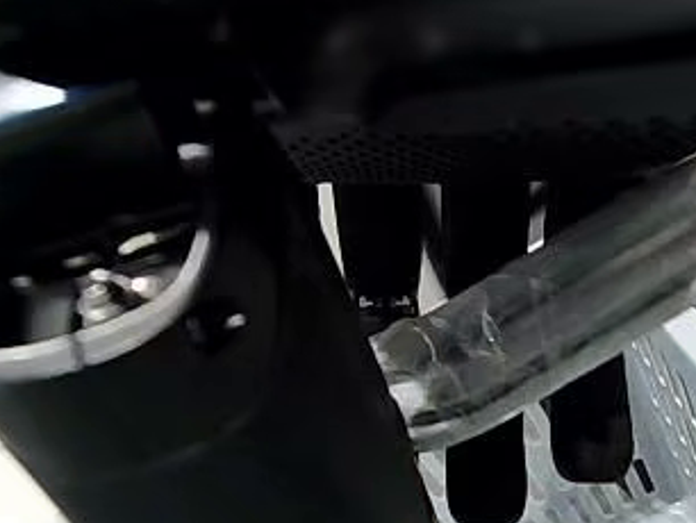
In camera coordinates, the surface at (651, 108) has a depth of 6.4 centimeters.
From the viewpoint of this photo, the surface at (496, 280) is 8.8 centimeters away.
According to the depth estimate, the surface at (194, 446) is 5.5 centimeters from the camera.
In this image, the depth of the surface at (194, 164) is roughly 5.7 centimeters.
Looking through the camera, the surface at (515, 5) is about 5.4 centimeters away.
